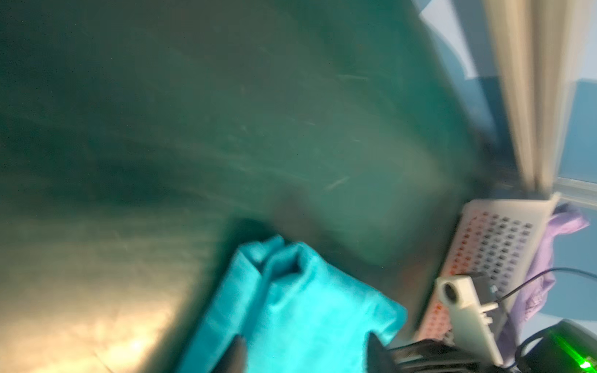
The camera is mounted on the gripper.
Distance (point (168,261), point (468,318)) (inches): 11.4
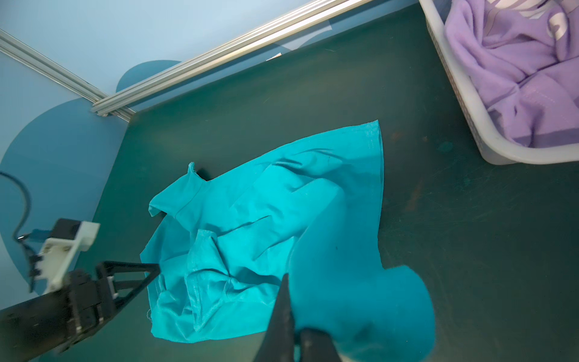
Distance (point (266,211), point (296,70)) (inches): 12.7
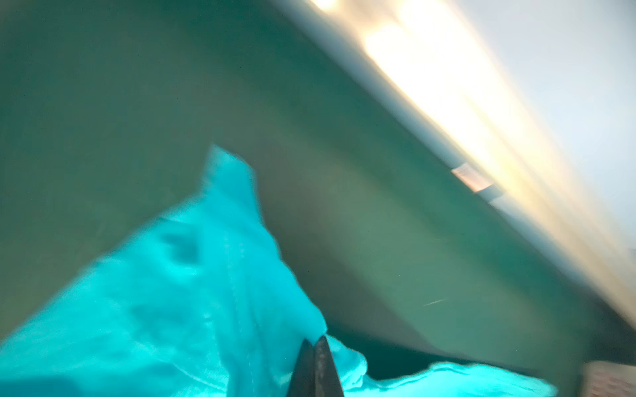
Distance (point (519,264), point (229,141)) (inches): 14.9
